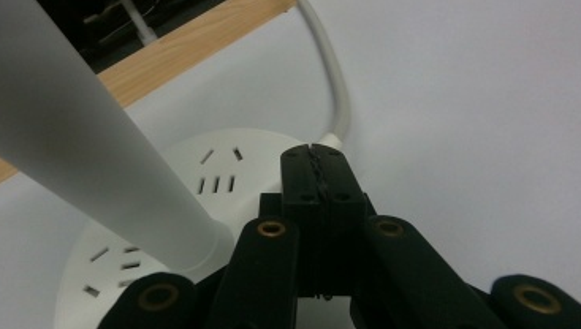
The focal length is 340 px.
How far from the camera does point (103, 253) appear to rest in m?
0.12

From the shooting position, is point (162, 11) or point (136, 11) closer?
point (136, 11)

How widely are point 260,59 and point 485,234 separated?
0.16 metres

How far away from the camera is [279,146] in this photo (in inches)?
5.43

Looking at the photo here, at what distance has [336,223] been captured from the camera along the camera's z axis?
0.08 metres

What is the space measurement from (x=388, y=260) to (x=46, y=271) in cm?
17.3

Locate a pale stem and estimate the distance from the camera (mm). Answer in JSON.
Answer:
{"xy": [60, 124], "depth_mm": 58}

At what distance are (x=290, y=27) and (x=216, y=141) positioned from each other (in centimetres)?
12.5

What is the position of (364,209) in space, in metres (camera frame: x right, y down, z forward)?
(0.017, 0.010, 0.080)

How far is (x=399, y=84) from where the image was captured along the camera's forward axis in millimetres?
184

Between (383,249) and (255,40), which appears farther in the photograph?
(255,40)

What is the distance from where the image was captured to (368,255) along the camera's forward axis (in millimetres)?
72

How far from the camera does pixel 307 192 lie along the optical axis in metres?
0.08

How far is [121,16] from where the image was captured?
1429 mm

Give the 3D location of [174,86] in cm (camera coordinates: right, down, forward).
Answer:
(-7.8, -5.3, 22.7)

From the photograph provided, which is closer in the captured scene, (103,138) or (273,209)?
(103,138)

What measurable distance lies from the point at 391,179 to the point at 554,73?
97 mm

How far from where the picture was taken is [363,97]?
0.603ft
